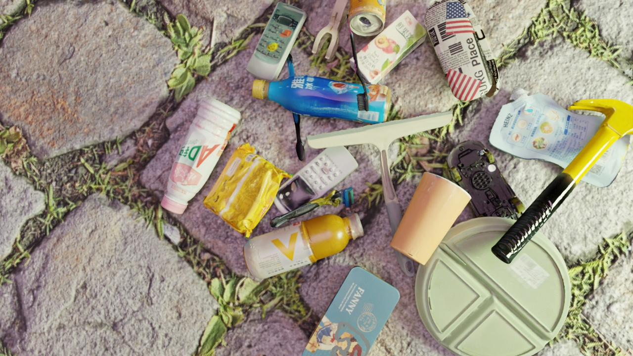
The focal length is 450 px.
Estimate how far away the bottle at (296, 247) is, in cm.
71.6
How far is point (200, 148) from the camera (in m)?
0.718
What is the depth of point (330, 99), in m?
0.697
